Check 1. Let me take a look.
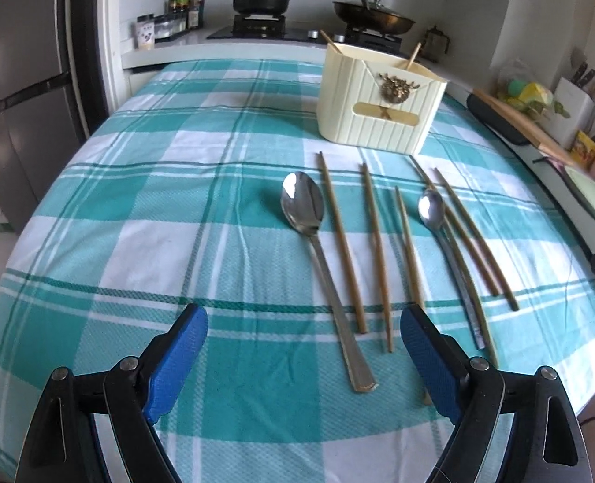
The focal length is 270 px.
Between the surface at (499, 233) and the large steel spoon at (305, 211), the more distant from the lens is the surface at (499, 233).
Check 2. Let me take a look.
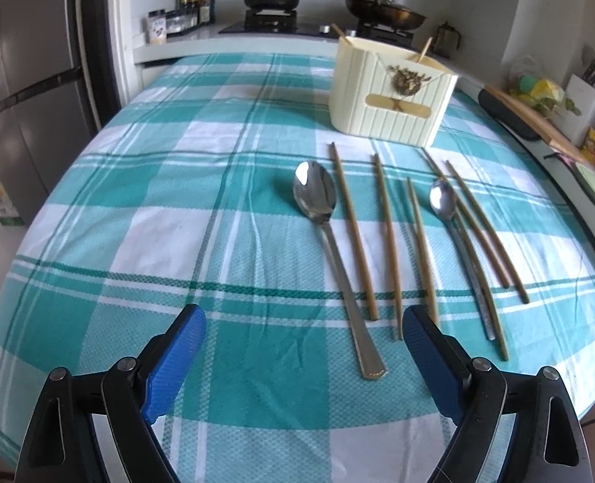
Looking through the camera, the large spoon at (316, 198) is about 24 cm away.
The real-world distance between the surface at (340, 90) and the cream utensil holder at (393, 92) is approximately 7 cm.
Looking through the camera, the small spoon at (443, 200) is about 26 cm away.
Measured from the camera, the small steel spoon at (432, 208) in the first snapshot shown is 27 cm away.
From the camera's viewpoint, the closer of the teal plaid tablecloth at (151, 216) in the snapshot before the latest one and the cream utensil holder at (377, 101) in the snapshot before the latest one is the teal plaid tablecloth.
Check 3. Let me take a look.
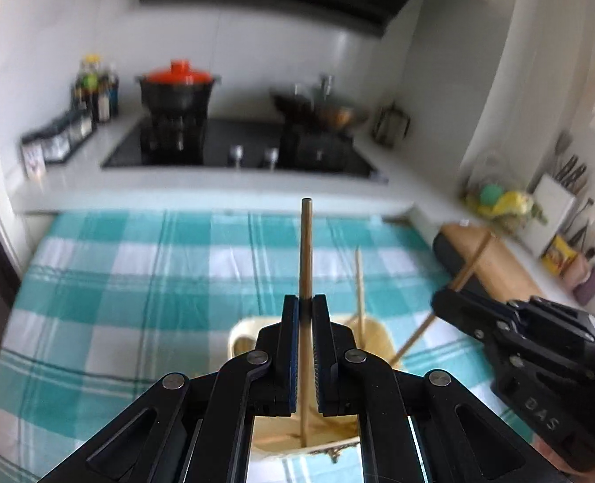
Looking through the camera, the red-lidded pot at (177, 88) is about 55 cm away.
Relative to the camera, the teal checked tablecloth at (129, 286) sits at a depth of 37 cm.
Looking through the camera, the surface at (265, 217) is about 57 cm away.
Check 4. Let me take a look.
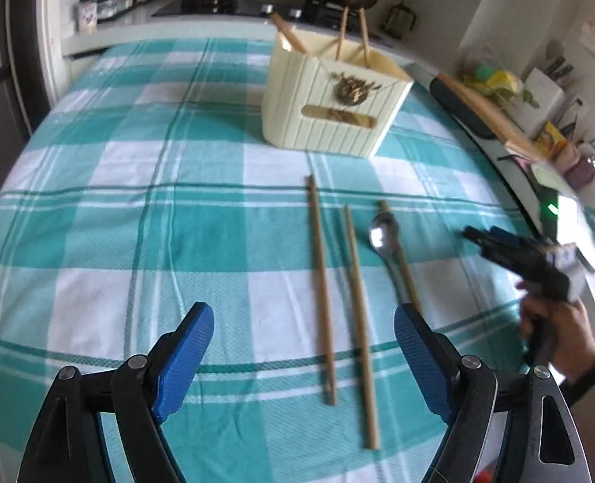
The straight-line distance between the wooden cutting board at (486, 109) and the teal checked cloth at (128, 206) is 76 cm.
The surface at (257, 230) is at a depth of 25 cm.
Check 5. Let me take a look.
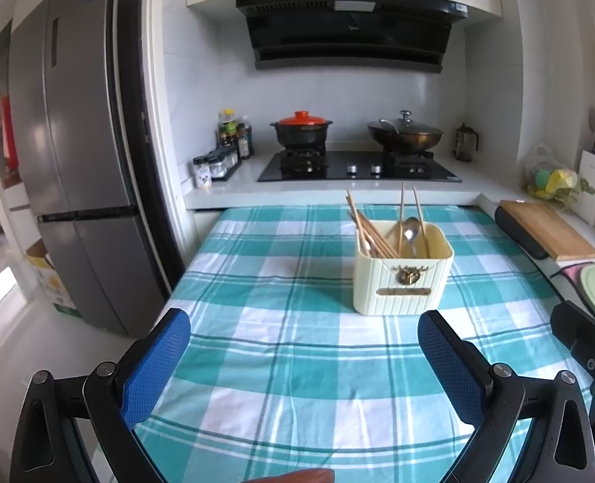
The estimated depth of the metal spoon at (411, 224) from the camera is 48 cm.
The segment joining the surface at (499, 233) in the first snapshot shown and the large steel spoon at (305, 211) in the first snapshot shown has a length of 26 cm.
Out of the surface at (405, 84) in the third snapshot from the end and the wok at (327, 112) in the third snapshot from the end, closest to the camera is the wok at (327, 112) in the third snapshot from the end.
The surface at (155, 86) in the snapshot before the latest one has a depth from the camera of 35 cm.
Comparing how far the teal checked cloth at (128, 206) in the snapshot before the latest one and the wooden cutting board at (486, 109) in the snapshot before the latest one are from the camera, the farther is the wooden cutting board.
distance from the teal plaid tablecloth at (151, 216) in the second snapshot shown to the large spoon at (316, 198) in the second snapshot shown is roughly 16 cm
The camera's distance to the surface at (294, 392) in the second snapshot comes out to 15 cm.
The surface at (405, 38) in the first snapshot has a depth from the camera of 99 cm.
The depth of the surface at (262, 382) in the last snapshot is 36 cm.
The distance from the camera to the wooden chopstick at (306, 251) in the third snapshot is 14 cm.
